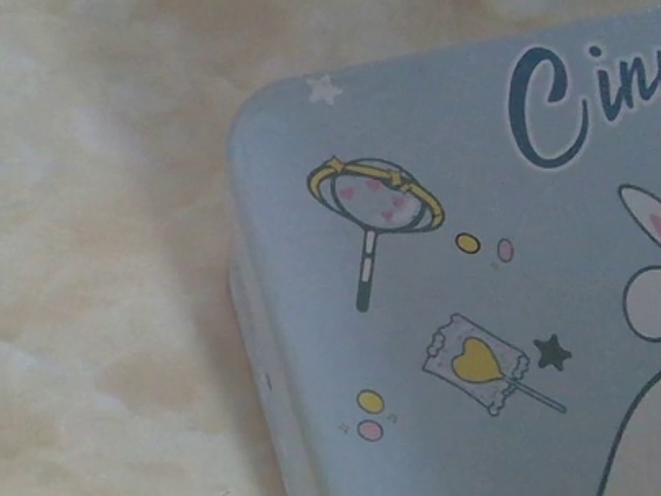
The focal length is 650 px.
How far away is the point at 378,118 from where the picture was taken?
0.365ft

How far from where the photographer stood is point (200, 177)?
18.4cm

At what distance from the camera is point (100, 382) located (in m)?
0.159

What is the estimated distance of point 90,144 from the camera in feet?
0.594

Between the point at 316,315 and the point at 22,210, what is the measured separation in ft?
0.369

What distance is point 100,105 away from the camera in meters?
0.186

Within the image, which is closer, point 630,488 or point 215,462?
point 630,488

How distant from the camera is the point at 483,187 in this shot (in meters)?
0.110

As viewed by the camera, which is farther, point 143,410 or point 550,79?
point 143,410

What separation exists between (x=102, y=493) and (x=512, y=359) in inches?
4.21

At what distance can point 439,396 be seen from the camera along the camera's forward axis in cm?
9.7

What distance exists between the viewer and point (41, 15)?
193 millimetres

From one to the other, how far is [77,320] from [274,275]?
88 mm

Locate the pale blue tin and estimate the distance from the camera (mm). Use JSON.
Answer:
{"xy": [544, 370], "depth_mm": 101}

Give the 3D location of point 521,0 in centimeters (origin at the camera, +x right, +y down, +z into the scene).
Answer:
(6.2, -8.0, 22.4)

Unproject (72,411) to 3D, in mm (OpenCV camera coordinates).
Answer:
(-66, 42, 156)

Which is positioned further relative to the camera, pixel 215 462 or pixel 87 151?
pixel 87 151

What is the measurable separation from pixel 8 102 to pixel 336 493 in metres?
0.152
